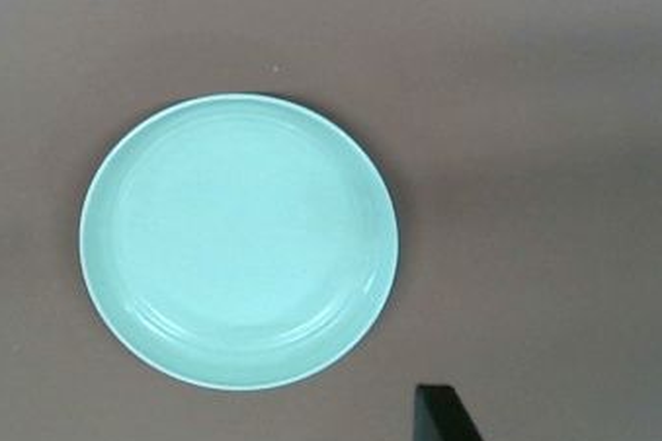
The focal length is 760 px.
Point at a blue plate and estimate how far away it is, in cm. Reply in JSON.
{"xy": [237, 229], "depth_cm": 49.1}
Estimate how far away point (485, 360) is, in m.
0.512
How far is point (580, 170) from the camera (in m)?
0.477
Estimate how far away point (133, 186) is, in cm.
48.1
